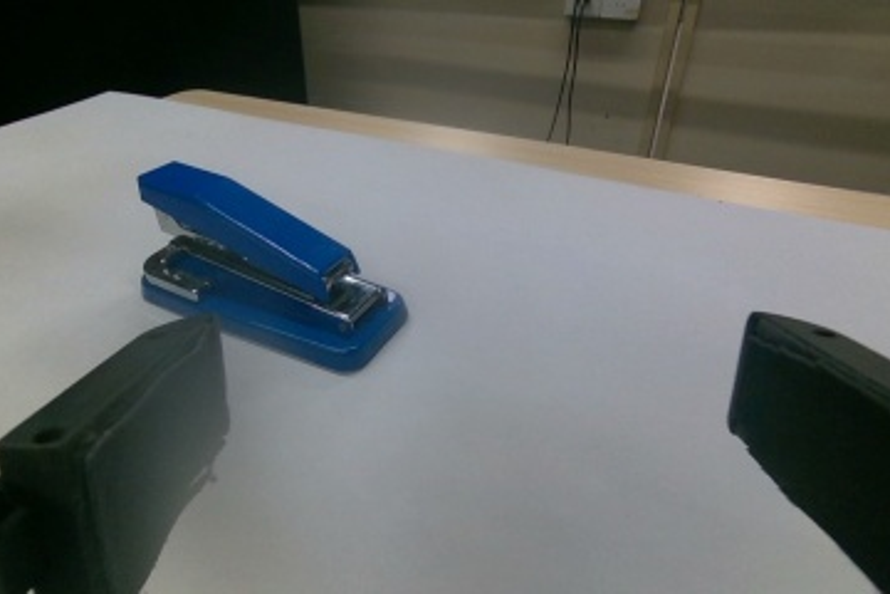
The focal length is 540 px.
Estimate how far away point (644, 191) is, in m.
0.344
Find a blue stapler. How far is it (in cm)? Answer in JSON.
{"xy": [250, 266], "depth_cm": 24.1}
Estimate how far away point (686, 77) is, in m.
1.273
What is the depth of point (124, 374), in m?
0.070
